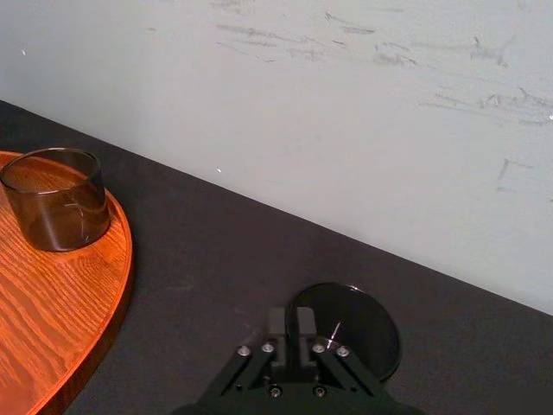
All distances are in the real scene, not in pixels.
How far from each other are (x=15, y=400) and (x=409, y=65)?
34.2 centimetres

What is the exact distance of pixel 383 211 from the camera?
341mm

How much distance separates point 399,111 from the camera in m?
0.288

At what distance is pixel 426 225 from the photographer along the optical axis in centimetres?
32.9

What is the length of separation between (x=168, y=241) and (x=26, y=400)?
15.3cm

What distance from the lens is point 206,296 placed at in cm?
26.9

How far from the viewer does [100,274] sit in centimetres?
26.4

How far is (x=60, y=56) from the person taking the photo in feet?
1.356

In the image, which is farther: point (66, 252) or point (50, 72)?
point (50, 72)

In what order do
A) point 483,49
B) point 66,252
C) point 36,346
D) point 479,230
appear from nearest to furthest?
point 36,346, point 483,49, point 66,252, point 479,230

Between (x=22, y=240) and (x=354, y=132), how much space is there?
301 mm

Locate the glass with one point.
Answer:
(359, 328)

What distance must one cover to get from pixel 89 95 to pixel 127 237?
0.820 feet

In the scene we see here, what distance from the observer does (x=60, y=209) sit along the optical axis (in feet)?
0.840

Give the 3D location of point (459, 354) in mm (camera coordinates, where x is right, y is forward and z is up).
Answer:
(139, 259, -109)

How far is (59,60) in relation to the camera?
41.7 cm

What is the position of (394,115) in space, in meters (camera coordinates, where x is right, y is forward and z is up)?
(0.100, 0.291, 0.084)

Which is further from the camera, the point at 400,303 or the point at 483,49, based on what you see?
the point at 400,303
